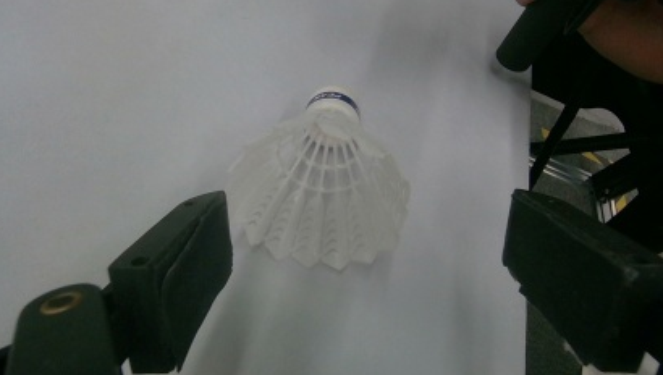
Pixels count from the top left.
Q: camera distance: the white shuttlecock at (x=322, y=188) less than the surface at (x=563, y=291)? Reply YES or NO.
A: NO
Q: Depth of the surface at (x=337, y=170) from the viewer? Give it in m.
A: Depth: 0.166 meters.
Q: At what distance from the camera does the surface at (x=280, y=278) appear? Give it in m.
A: Maybe 0.135 meters.
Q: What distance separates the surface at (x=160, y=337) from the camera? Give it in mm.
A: Its depth is about 63 millimeters.
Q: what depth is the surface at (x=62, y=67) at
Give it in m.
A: I'd estimate 0.155 meters.
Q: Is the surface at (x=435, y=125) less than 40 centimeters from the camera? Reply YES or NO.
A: YES
